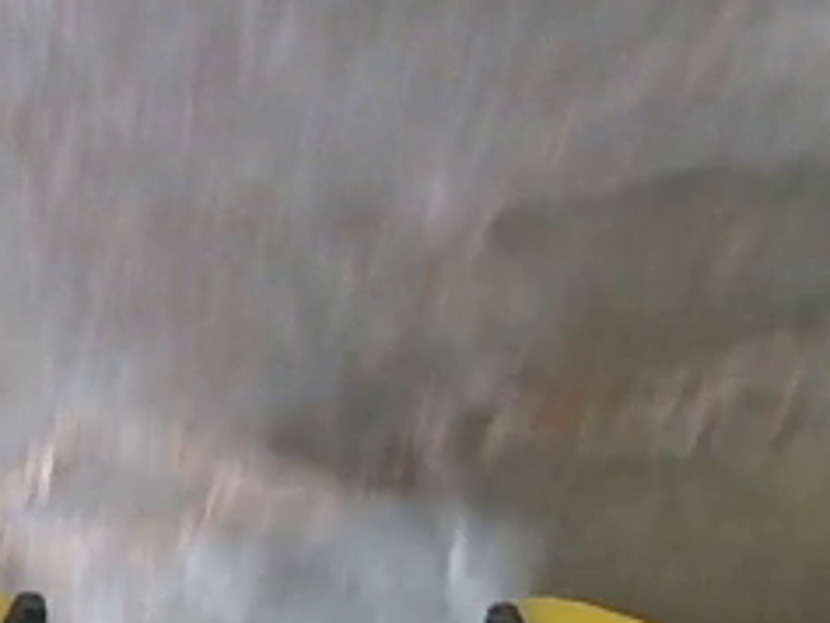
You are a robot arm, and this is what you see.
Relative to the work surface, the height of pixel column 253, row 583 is 0 centimetres.
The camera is 8 centimetres above the work surface.
